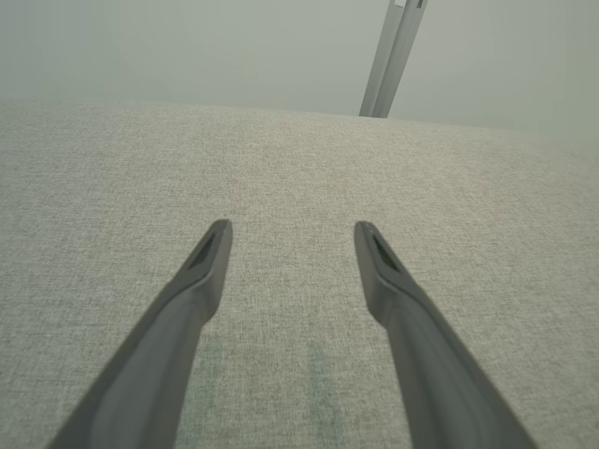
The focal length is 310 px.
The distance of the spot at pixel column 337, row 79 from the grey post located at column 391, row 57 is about 4.6 inches.
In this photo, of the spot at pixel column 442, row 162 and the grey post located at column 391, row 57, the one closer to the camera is the spot at pixel column 442, row 162.
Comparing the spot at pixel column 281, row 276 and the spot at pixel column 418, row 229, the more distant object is the spot at pixel column 418, row 229.
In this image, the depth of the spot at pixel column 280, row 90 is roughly 24.9 inches.
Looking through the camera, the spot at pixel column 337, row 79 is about 24.9 inches away.
